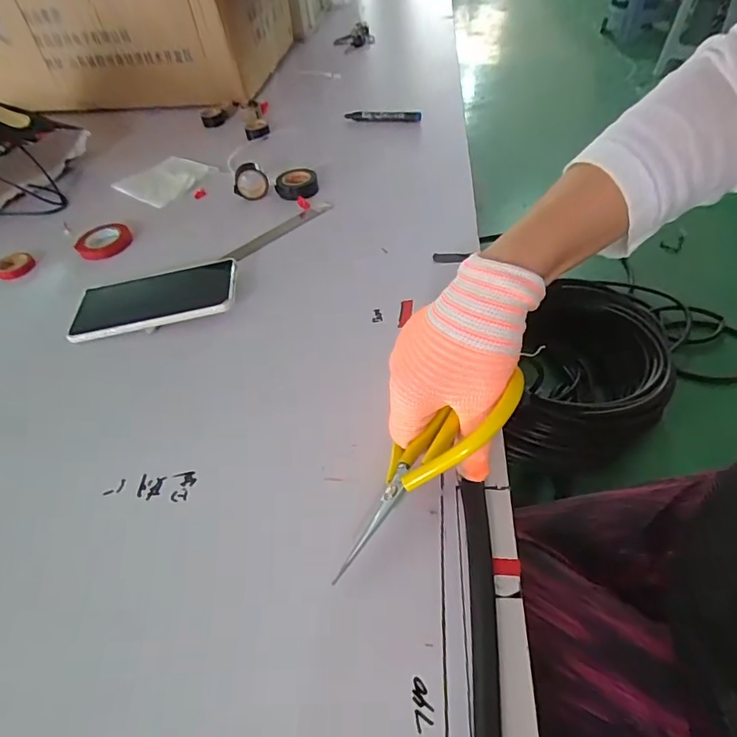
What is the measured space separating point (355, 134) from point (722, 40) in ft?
1.81

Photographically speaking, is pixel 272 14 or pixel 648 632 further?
pixel 272 14

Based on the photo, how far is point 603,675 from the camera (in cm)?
30.8

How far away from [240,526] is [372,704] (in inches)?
9.21

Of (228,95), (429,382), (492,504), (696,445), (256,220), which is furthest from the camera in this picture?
(696,445)

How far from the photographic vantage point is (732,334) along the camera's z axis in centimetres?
127.5

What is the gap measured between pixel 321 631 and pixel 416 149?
0.68 metres

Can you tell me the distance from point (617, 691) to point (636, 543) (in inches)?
5.03

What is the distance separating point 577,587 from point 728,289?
1.37 meters

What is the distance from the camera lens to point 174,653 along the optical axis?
49.8 centimetres

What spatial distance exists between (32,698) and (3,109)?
0.75 metres

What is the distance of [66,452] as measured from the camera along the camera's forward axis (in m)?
0.55

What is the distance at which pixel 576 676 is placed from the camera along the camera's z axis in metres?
0.31

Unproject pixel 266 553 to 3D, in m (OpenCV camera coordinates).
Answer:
(-0.120, 0.218, 0.568)

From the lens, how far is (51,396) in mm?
545

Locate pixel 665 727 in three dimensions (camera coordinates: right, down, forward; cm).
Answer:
(17.7, 21.4, 28.7)

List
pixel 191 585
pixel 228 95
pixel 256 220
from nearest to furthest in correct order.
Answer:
pixel 191 585, pixel 256 220, pixel 228 95

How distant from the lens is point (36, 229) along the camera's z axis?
60.7cm

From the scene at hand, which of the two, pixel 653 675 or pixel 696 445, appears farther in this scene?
pixel 696 445

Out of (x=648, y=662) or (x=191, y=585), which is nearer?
(x=648, y=662)

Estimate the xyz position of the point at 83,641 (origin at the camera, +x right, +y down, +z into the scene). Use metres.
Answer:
(-0.290, 0.278, 0.491)

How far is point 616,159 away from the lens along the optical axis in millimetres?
273

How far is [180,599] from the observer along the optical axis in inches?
20.83
